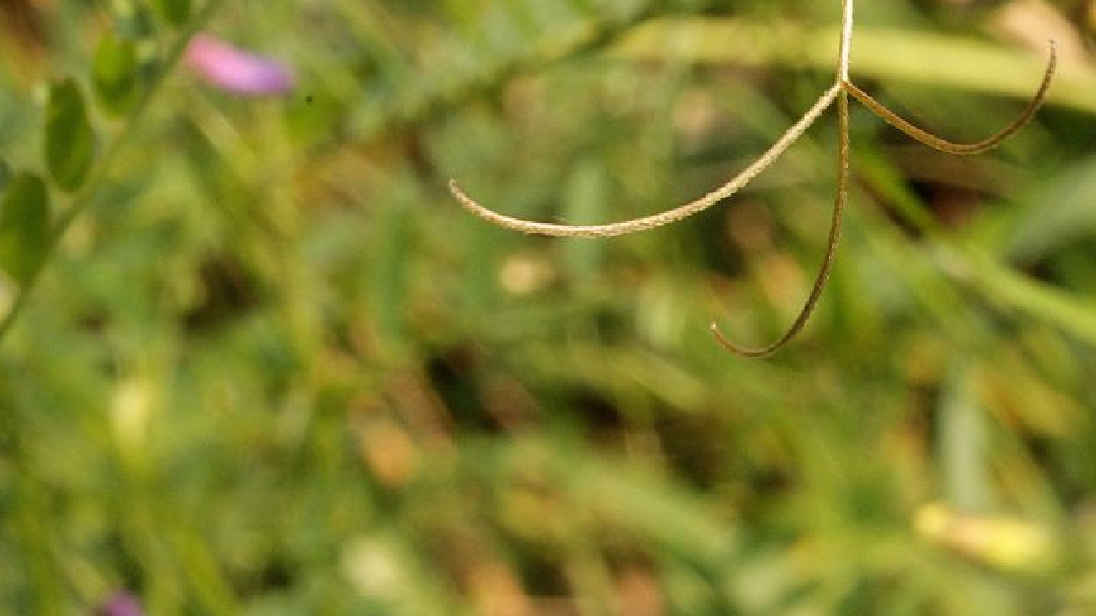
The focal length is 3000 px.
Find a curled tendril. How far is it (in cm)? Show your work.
Pixel: (755, 169)
Opposite edges: (476, 215), (1044, 98)
Apparent size = sqrt((1044 - 476)**2 + (215 - 98)**2) = 580 px
Real size ~ 4.1 cm
Distance from the camera = focal length * real size / apparent size = 3000 * 4.1 / 580 = 21.2 cm
